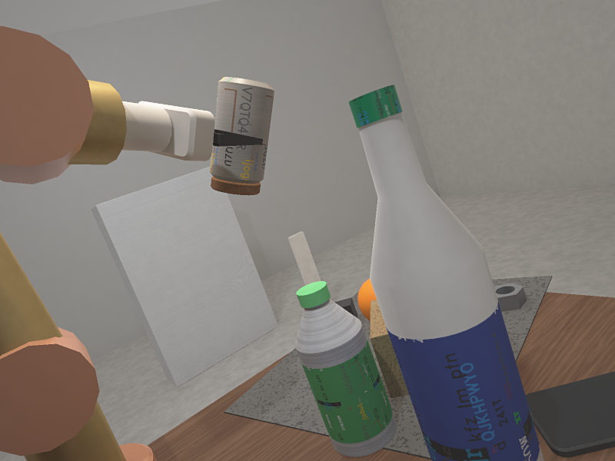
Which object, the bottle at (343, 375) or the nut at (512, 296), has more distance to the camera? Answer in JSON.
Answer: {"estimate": "nut"}
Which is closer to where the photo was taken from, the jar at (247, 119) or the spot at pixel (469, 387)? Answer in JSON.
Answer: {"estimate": "spot at pixel (469, 387)"}
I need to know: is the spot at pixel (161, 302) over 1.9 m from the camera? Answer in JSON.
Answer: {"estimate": true}
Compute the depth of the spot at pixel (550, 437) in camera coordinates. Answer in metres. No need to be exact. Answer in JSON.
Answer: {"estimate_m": 0.35}
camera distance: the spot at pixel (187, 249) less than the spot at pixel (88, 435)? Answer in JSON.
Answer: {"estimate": false}
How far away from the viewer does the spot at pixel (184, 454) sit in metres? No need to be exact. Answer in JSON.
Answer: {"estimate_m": 0.51}
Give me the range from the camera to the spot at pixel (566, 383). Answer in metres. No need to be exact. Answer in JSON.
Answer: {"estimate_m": 0.41}
